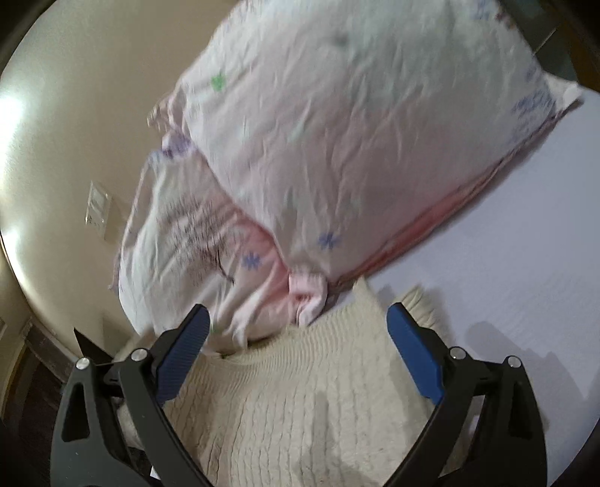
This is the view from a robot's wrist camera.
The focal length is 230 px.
Compute the depth of the point at (120, 162) in camera coordinates. Give it in cm. Round it. Answer: Approximately 37cm.
In terms of distance to the camera, which is greater: the point at (327, 218) or the point at (406, 98)? Answer: The point at (327, 218).
Given the point at (312, 304) and the point at (135, 164), return the one farther from the camera. Answer: The more distant is the point at (135, 164).
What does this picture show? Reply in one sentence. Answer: A black gripper with blue pads reaches towards a cream ribbed fabric item, with pale pink and white printed pillows behind it on a light-coloured surface.
Report the depth value at the large pink pillow seen at (356, 131). Give it in cm. Round it. Answer: It's 17cm away.
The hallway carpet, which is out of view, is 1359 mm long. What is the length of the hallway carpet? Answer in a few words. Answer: 1359 mm
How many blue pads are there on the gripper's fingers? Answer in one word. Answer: Two
